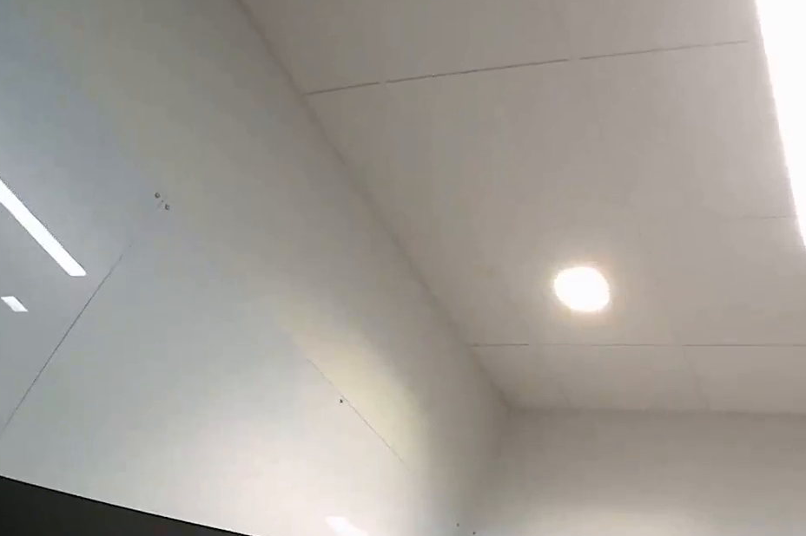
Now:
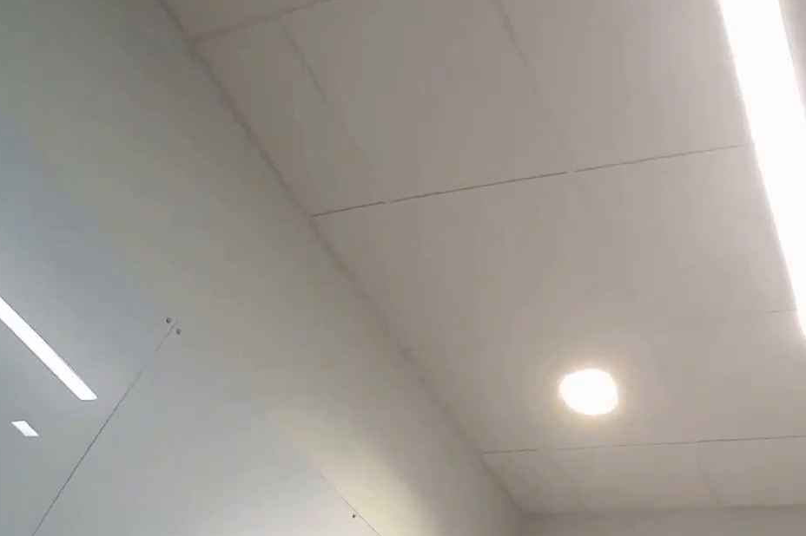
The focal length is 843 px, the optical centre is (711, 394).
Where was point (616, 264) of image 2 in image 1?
[614, 159]
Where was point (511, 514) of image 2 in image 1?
[499, 409]
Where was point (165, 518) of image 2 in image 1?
[150, 395]
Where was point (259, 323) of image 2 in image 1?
[248, 202]
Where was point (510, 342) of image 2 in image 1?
[503, 233]
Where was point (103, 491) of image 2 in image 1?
[88, 366]
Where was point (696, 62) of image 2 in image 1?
out of view
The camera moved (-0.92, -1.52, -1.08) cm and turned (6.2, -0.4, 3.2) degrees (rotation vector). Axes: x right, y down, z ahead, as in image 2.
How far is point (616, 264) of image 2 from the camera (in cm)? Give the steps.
Same point in image 1: (614, 159)
Lens distortion: small
Corrected for the turn = (614, 159) rotated by (-6.2, 0.4, -3.2) degrees = (612, 260)
Parallax in x = 612 - 616 = -4 px, too small to triangulate
Estimated depth ≈ 260.2 cm
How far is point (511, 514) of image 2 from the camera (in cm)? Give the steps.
Same point in image 1: (499, 409)
Lens distortion: small
Corrected for the turn = (499, 409) rotated by (-6.2, 0.4, -3.2) degrees = (507, 512)
Parallax in x = 507 - 511 = -4 px, too small to triangulate
Estimated depth ≈ 379.1 cm
